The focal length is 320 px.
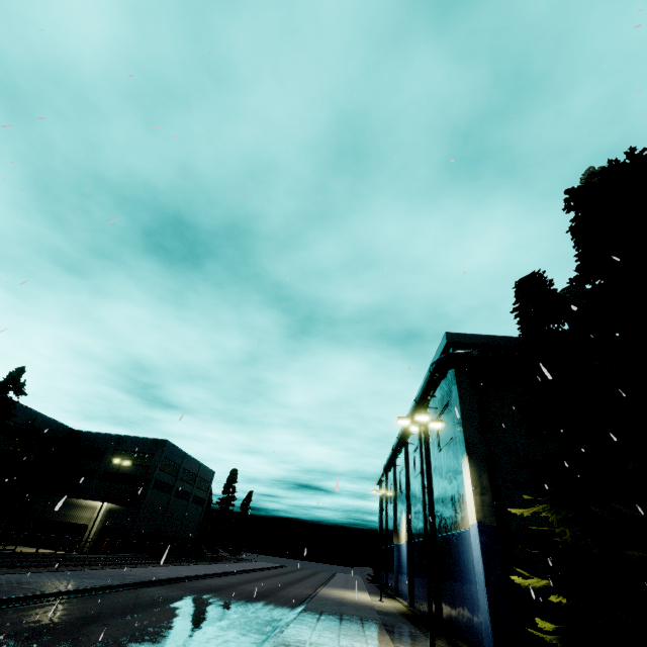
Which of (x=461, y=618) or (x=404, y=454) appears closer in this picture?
(x=461, y=618)

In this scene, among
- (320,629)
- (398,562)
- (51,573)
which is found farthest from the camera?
(398,562)

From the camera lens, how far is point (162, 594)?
20.9 metres

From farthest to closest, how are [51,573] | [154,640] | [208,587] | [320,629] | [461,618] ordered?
[208,587] → [51,573] → [461,618] → [320,629] → [154,640]

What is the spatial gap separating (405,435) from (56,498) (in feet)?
145

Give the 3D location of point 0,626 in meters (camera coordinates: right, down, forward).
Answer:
(-11.29, 10.59, 11.31)

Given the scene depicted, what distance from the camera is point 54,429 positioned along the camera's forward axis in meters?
50.1

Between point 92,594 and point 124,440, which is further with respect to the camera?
point 124,440

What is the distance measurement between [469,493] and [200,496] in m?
65.2

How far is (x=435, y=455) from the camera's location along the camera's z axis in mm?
25516

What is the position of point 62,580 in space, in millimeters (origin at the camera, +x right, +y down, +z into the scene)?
(-15639, 15397, 19359)

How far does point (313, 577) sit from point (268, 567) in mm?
9695

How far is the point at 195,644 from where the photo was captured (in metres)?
12.2

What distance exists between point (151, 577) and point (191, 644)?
17.9m

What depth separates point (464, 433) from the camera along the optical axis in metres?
18.1

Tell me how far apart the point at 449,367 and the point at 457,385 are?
1.21 metres

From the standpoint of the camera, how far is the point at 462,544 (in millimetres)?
18516

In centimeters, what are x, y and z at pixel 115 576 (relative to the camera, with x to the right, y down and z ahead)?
(-1520, 1853, 2367)

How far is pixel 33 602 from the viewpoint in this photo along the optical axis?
14711 mm

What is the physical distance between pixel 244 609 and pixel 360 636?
27.4 feet

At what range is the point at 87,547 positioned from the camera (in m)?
37.2

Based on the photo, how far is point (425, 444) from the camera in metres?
27.4

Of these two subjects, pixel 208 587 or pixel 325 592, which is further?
pixel 325 592
